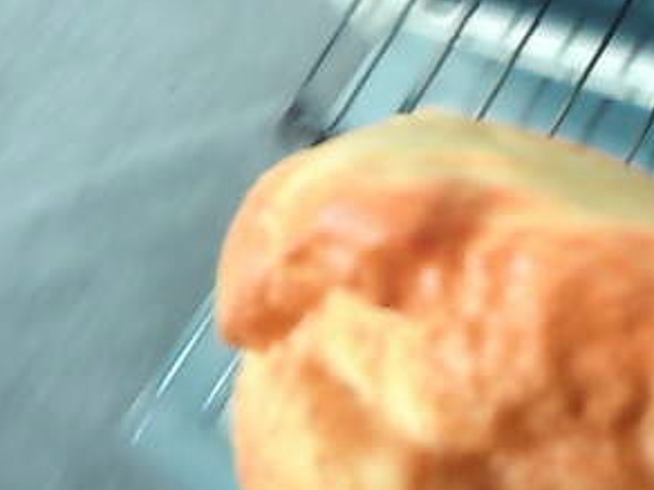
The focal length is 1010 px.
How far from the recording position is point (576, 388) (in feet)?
0.248

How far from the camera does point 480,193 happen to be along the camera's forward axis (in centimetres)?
8.3

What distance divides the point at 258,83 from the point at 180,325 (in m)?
0.112

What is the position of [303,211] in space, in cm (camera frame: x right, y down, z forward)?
(-0.2, -0.3, 8.4)

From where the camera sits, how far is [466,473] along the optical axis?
0.076m

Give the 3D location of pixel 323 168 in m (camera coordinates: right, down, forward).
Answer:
(0.000, -0.007, 0.089)

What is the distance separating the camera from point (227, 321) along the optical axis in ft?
0.286

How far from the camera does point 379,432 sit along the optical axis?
0.253 feet

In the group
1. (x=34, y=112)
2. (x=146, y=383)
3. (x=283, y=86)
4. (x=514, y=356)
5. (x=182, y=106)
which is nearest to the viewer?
(x=514, y=356)

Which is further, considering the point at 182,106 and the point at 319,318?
the point at 182,106

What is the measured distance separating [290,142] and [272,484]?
344mm

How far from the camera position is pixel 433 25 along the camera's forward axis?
0.337 metres

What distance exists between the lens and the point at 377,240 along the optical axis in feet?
0.260

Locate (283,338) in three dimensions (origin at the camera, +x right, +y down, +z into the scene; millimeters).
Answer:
(-4, 8, 85)

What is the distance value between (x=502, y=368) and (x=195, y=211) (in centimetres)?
36.7

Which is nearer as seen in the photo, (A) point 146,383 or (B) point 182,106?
(A) point 146,383

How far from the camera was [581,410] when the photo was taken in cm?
7.6

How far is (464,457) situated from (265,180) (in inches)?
1.29

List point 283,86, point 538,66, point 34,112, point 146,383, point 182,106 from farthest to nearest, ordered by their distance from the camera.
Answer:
point 34,112
point 182,106
point 283,86
point 146,383
point 538,66

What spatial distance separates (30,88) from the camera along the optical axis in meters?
0.550

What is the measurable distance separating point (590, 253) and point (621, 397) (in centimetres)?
1.1

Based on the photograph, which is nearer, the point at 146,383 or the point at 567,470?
the point at 567,470
